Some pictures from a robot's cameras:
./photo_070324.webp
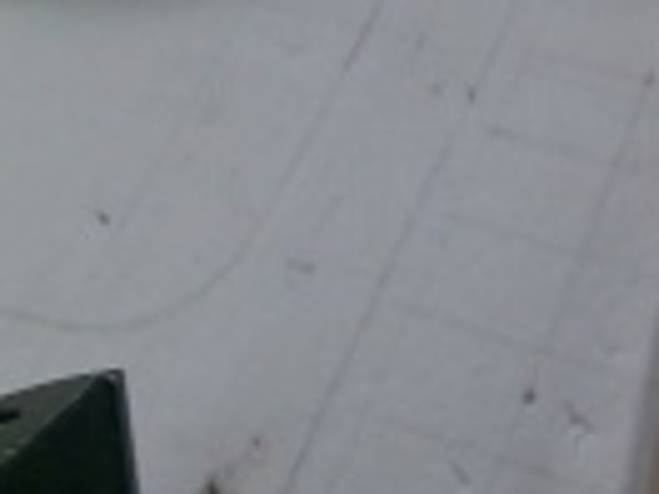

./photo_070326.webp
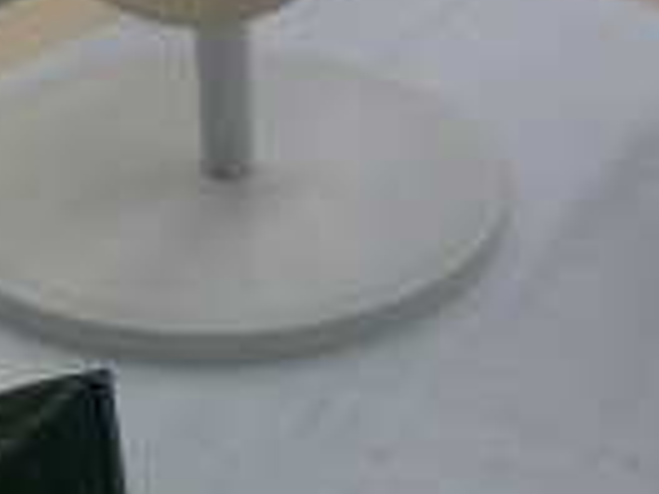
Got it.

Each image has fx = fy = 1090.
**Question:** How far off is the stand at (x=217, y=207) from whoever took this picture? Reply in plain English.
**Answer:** From the lens, the stand at (x=217, y=207) is about 0.403 metres away.

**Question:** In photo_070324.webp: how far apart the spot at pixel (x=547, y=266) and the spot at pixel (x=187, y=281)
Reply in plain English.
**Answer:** A string stretched from the spot at pixel (x=547, y=266) to the spot at pixel (x=187, y=281) would measure 0.063 metres.

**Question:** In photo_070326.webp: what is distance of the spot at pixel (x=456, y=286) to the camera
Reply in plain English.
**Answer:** Relative to the camera, the spot at pixel (x=456, y=286) sits at a depth of 0.375 metres.

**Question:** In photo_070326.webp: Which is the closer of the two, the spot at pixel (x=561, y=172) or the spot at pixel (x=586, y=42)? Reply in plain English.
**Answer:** The spot at pixel (x=561, y=172) and the spot at pixel (x=586, y=42) differ in depth, and the closer of them is the spot at pixel (x=561, y=172).

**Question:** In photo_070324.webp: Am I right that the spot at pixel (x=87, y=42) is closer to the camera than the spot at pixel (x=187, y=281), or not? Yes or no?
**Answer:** no

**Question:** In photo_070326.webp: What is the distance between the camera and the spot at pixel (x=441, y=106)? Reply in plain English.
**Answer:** The spot at pixel (x=441, y=106) lies at roughly 0.471 metres from the camera.

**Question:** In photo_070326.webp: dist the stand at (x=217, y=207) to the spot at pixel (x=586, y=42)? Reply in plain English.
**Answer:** Measured point to point, the stand at (x=217, y=207) and the spot at pixel (x=586, y=42) are 0.260 metres apart.

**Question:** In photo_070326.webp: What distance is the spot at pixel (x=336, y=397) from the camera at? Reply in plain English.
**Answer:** The estimated depth of the spot at pixel (x=336, y=397) from the camera is 0.334 metres.

